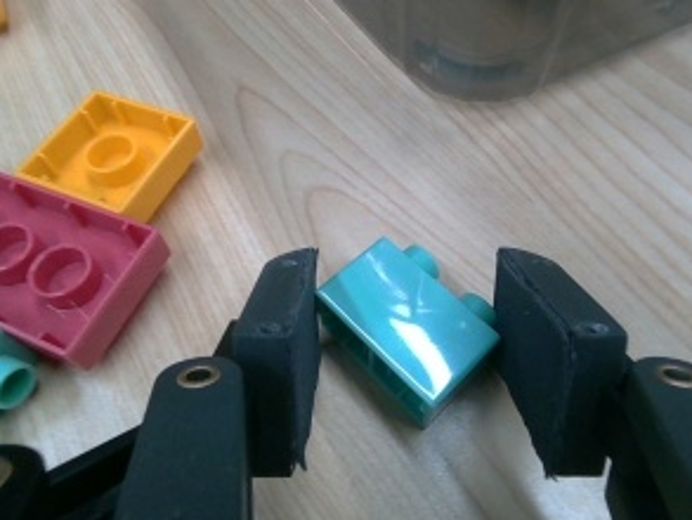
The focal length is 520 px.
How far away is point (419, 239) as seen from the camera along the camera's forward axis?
124mm

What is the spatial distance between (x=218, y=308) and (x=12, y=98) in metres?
0.103

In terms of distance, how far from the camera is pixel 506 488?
9.5cm

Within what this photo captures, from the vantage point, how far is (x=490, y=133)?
14.2 centimetres

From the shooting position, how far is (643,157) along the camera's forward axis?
13.5 cm

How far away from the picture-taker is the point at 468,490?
0.311 feet

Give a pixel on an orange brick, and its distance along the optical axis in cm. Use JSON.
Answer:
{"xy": [114, 154], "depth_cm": 13.5}

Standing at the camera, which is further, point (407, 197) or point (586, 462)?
point (407, 197)

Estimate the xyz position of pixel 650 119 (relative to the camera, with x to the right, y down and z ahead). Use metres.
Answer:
(0.086, -0.040, 0.142)

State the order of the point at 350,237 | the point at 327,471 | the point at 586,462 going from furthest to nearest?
the point at 350,237 > the point at 327,471 > the point at 586,462

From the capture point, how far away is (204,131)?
0.484ft

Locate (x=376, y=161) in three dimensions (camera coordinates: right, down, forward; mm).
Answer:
(8, -26, 138)

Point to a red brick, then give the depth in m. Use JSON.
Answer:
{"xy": [12, 254], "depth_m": 0.119}

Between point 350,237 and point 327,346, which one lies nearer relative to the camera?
point 327,346

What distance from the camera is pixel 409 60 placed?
0.149 m

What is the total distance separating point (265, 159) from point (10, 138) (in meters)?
0.076

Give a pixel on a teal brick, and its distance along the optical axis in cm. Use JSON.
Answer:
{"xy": [407, 329], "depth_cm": 8.4}

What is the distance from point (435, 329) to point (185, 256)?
0.225 ft

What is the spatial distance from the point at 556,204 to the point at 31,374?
12.4 centimetres

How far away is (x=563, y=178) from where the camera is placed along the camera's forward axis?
0.434ft
